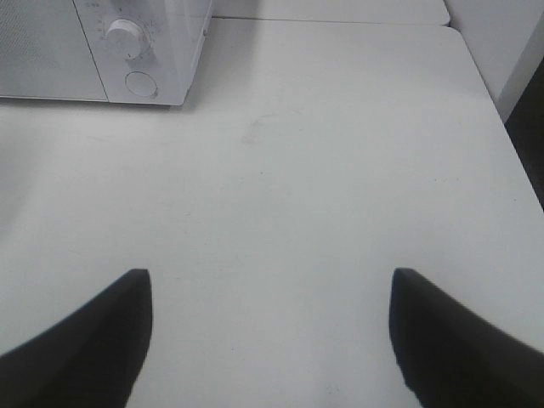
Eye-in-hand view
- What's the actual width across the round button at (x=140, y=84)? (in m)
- 0.035 m
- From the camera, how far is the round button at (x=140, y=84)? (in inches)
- 19.6 in
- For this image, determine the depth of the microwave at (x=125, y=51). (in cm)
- 44.8 cm
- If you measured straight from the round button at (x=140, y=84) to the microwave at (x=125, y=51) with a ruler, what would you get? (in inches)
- 2.2 in
